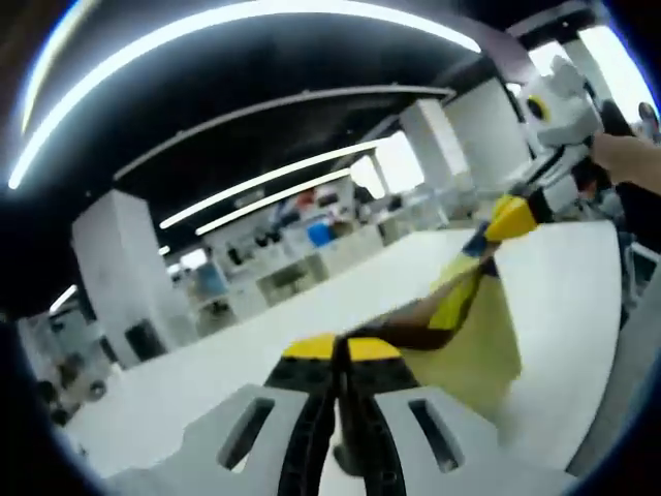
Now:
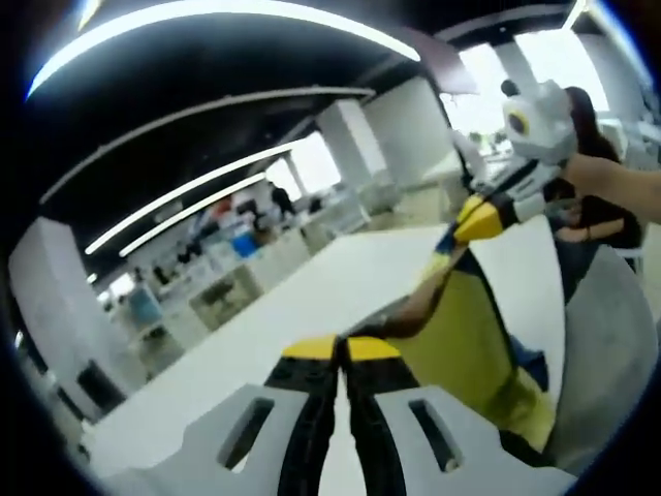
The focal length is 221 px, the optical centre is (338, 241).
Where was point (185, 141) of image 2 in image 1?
[266, 132]
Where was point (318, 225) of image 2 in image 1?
[396, 223]
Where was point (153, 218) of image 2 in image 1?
[232, 203]
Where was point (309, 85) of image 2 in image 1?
[388, 83]
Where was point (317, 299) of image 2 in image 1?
[373, 288]
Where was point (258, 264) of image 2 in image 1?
[331, 254]
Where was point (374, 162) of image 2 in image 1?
[456, 164]
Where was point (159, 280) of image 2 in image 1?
[233, 260]
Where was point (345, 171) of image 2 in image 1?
[428, 171]
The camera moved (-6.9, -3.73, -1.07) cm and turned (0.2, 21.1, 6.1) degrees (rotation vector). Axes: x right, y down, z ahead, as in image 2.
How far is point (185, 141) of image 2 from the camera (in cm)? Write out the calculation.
Same point in image 1: (266, 132)
Lens distortion: too large to triangulate
Estimated depth ≈ 250.7 cm
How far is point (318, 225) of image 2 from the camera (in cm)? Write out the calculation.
Same point in image 1: (396, 223)
Lens distortion: small
With the camera's turn undone = (396, 223) rotated by (-0.2, -21.1, -6.1) degrees = (311, 223)
Parallax in x = 311 - 318 = -7 px, too small to triangulate
Estimated depth ≈ 280.8 cm
